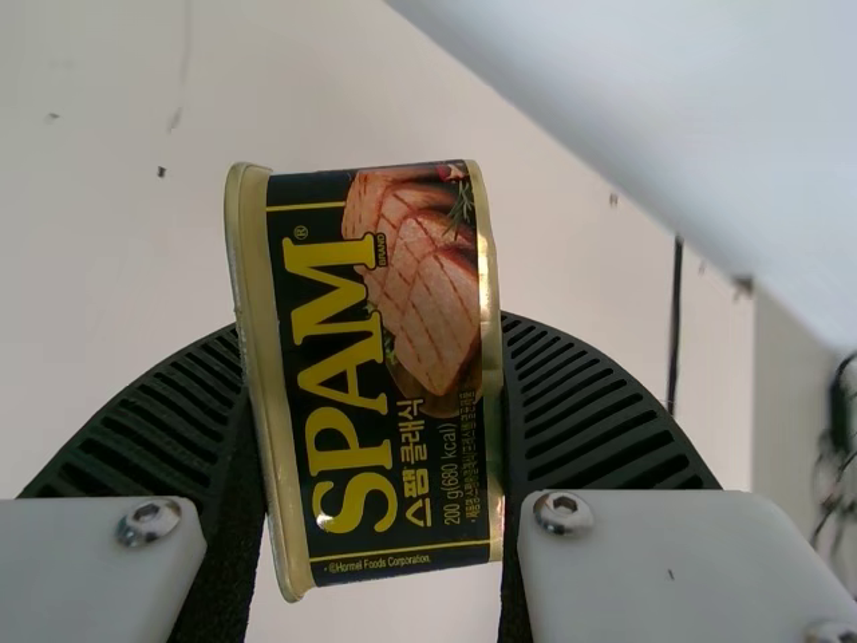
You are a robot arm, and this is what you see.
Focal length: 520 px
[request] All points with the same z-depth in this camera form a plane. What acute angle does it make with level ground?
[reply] 39°.
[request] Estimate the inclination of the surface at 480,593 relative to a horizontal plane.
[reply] 0°.
